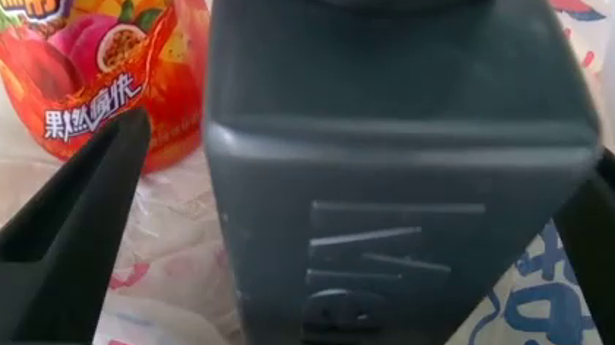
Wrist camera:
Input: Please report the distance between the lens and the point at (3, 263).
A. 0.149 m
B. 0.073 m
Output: B.
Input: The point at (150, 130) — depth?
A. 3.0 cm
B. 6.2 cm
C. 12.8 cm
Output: C.
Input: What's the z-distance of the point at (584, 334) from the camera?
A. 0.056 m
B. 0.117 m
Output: B.
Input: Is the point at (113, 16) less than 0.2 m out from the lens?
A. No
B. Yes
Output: B.
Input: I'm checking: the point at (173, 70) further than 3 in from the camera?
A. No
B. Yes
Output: B.
